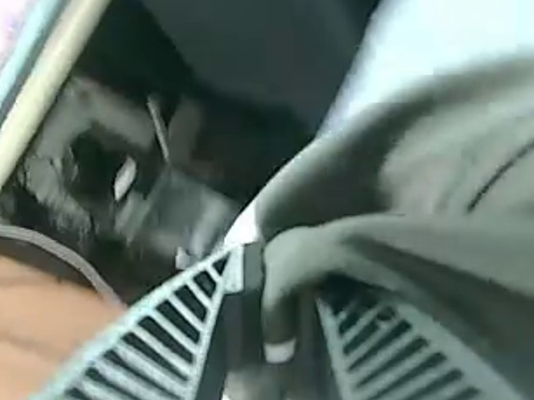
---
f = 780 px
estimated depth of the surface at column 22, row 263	1245 millimeters
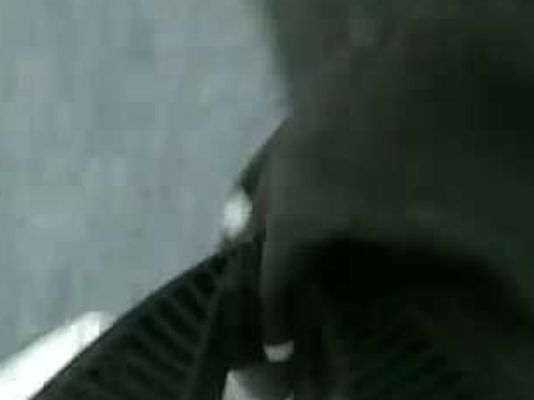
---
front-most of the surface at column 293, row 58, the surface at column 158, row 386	the surface at column 158, row 386
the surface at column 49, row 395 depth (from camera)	98 millimeters
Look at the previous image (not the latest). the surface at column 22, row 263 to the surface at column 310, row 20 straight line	803 millimeters
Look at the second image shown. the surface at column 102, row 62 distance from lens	254 millimeters
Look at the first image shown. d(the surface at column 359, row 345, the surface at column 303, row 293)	17 millimeters
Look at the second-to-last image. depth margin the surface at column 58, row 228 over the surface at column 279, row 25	766 millimeters
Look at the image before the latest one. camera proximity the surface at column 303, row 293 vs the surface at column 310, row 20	the surface at column 303, row 293
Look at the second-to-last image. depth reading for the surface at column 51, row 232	1401 millimeters
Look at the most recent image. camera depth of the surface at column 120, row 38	253 millimeters
